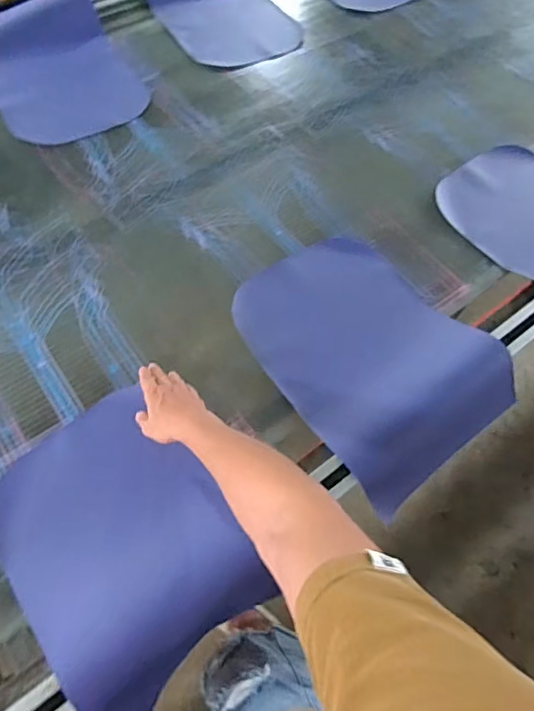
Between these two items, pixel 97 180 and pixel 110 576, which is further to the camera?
pixel 97 180

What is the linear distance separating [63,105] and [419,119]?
2.821 ft

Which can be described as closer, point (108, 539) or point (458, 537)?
point (108, 539)

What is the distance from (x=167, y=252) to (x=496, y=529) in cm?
132.7

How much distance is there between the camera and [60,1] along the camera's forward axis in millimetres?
1296

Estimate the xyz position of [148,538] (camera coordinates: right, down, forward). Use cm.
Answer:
(-16.0, 24.5, 69.7)

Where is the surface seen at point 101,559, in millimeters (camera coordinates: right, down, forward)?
(-220, 268, 685)

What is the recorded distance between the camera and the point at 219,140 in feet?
3.680

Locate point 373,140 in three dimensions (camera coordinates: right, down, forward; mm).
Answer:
(243, -496, 1160)

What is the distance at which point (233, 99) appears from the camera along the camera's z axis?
1.192m

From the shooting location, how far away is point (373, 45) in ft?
4.460

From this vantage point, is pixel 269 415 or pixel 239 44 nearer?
pixel 269 415

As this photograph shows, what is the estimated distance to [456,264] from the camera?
1.019 m

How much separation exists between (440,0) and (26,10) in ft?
3.882

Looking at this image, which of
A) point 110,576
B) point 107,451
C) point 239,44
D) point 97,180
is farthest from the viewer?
point 239,44

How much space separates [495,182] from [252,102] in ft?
1.919

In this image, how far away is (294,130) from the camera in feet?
3.809

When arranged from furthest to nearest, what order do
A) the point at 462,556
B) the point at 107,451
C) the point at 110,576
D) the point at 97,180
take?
the point at 462,556 → the point at 97,180 → the point at 107,451 → the point at 110,576

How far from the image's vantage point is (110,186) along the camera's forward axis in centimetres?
103.3

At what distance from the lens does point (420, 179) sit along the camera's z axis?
1.113 metres

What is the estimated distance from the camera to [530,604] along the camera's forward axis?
4.896ft

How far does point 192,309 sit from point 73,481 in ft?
1.160

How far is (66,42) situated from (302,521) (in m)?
1.391
